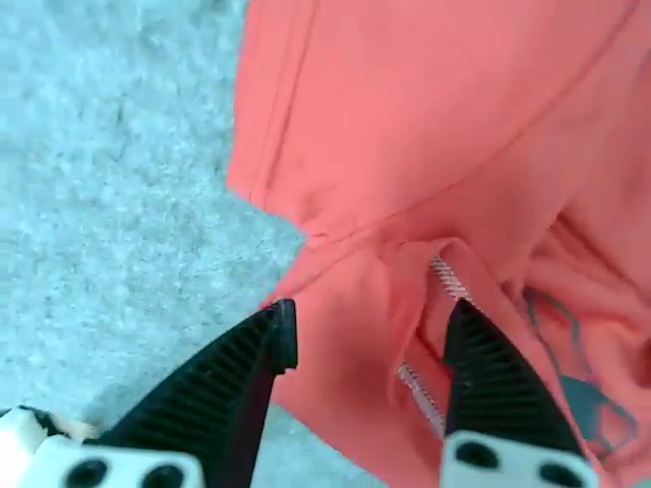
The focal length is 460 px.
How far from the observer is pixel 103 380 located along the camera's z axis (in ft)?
0.775

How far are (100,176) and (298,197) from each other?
3.14 inches

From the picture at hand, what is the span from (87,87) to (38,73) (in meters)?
0.018

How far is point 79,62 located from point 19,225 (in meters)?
0.076

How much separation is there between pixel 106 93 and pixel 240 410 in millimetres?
133

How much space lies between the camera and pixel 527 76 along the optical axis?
0.153 m

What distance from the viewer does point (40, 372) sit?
0.768 feet

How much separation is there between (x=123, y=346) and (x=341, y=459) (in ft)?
0.445

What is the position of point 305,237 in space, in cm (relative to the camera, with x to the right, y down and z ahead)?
(-0.4, -0.1, 19.3)

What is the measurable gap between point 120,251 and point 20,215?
1.65 inches

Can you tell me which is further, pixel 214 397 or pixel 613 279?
pixel 613 279

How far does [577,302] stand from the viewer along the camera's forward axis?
0.182 m

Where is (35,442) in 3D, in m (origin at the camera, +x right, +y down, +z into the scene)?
(-0.153, 0.112, 0.254)

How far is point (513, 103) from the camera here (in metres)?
0.156

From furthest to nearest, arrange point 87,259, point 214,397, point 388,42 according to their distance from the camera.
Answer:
point 87,259 → point 388,42 → point 214,397

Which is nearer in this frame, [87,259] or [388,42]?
[388,42]

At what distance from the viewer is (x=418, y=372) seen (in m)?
0.167

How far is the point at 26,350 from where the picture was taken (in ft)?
0.746

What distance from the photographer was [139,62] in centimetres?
16.5

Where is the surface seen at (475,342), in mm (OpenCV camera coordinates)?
(38, 24, 108)

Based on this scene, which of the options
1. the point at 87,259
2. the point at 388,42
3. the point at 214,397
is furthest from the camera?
the point at 87,259

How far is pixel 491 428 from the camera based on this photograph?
0.082m
